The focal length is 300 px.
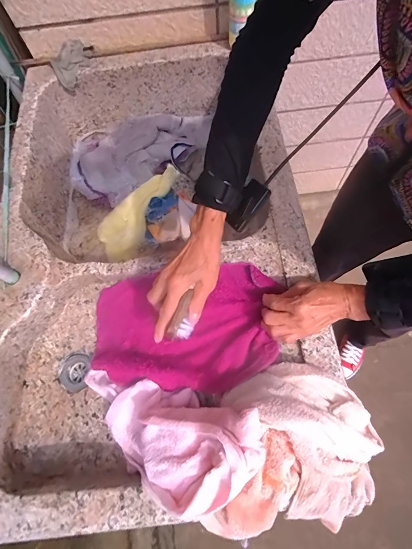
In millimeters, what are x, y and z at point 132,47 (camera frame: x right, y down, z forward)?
(-172, -534, 684)

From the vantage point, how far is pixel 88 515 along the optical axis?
0.394 m

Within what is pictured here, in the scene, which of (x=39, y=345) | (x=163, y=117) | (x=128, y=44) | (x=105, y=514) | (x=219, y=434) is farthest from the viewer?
(x=163, y=117)

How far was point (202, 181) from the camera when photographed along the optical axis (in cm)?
38.0

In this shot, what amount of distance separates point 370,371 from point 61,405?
938 millimetres

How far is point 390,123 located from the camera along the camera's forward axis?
37.4cm

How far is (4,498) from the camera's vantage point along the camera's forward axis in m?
0.410

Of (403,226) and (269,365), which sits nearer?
(269,365)

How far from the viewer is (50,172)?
0.682 meters

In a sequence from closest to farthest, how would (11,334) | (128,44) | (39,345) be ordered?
(11,334)
(39,345)
(128,44)

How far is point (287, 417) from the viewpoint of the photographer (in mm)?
344

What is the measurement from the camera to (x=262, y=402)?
0.365m

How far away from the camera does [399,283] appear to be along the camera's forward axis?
345 mm

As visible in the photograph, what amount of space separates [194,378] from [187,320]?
0.096m

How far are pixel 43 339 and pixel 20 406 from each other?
108 millimetres

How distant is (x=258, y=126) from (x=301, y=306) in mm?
228

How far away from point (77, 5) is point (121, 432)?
32.14 inches

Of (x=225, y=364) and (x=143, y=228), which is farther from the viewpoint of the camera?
(x=143, y=228)

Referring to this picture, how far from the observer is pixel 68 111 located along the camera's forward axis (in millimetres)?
762

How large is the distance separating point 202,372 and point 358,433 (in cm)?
20.9

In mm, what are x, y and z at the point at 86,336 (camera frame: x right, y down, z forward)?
(-214, 109, 555)

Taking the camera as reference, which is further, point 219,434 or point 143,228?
point 143,228

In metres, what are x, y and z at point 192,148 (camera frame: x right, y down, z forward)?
(-0.036, -0.333, 0.779)
